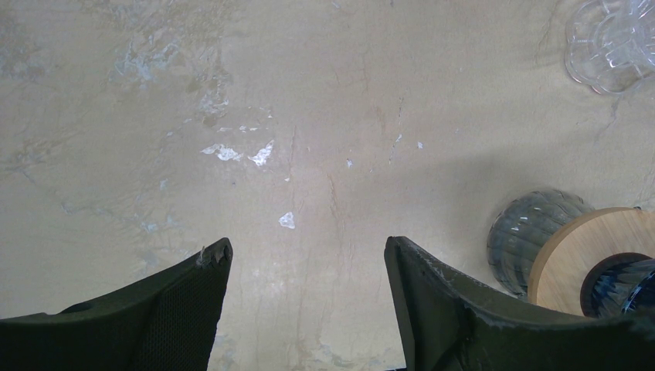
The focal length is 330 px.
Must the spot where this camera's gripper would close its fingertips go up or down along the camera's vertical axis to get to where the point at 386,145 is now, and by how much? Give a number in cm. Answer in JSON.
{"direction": "up", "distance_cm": 6.7}

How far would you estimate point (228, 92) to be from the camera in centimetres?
32.7

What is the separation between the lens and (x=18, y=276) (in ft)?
1.175

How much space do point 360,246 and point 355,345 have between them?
108 millimetres

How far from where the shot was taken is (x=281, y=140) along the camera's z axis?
0.330 meters

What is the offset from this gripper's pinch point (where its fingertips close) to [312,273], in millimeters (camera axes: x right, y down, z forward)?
(-13, 63, 196)

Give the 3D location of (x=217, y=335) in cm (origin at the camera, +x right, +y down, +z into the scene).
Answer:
(-12.4, 15.8, 35.7)

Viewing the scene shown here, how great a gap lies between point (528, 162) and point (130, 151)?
40.0 centimetres

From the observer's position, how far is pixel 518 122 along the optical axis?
0.319m

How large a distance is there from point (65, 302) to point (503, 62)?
519 mm

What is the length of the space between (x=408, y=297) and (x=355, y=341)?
25.0 centimetres

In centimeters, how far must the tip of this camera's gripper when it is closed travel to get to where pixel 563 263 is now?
18.4

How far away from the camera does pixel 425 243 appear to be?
1.103ft

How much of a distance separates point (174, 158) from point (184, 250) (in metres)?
0.095

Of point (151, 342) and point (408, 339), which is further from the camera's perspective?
point (408, 339)

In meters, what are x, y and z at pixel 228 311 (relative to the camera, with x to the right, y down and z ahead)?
(-0.111, 0.131, 0.353)

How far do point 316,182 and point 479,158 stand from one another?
162 mm

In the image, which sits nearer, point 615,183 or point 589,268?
point 589,268

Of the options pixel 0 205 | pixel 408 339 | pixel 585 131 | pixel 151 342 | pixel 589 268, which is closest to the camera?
pixel 151 342

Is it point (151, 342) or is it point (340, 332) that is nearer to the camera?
point (151, 342)

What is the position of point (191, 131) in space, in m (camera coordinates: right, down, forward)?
(-0.141, -0.057, 0.332)

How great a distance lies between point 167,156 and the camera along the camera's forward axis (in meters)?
0.336

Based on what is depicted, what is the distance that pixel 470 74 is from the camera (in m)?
0.316

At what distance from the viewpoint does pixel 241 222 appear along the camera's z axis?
341mm

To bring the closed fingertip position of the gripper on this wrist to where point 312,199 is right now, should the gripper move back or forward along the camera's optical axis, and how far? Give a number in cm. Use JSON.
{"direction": "forward", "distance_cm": 18.7}

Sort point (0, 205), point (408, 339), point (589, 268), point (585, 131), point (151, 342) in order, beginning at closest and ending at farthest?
1. point (151, 342)
2. point (408, 339)
3. point (589, 268)
4. point (585, 131)
5. point (0, 205)

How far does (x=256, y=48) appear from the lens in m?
0.321
